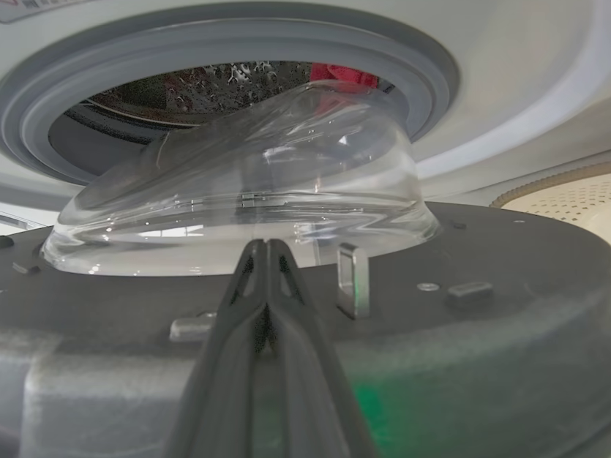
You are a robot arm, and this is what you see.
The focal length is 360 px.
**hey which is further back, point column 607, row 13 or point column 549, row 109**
That would be point column 549, row 109.

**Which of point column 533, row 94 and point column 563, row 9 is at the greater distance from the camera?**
Point column 533, row 94, I'd say.

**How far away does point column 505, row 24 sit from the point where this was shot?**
Approximately 14.0 centimeters.

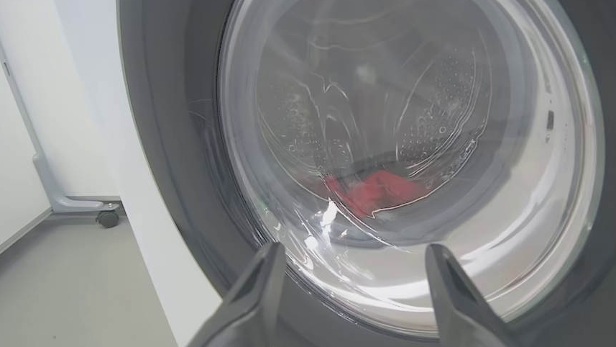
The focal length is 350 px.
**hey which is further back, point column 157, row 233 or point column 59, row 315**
That would be point column 59, row 315.

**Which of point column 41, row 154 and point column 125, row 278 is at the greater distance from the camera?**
Point column 41, row 154, I'd say.

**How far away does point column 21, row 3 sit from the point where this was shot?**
Approximately 94.9 centimeters.

